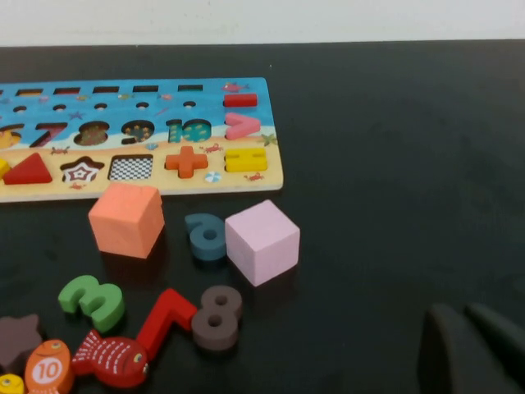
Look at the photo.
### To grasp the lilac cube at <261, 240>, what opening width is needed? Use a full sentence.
Measured across, the lilac cube at <261, 240> comes to 5.6cm.

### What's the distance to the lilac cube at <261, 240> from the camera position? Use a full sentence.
The camera is separated from the lilac cube at <261, 240> by 33.3cm.

